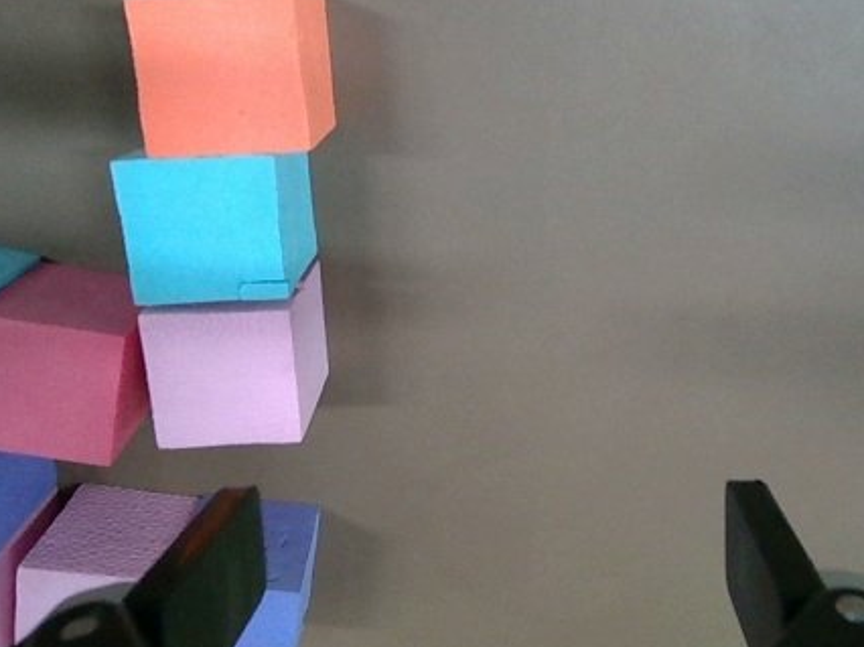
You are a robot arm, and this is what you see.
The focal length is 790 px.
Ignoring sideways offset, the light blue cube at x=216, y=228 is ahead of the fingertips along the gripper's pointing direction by 145 mm.
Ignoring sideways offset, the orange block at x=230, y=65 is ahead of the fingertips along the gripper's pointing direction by 137 mm.
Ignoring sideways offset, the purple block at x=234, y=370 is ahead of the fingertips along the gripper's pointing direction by 150 mm.
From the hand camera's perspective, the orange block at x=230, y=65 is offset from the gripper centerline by 98 mm up.
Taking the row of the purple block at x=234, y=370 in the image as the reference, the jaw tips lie below it.
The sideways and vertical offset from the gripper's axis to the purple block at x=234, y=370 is 114 mm left and 22 mm down.
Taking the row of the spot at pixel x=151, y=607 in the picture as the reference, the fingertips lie above it.
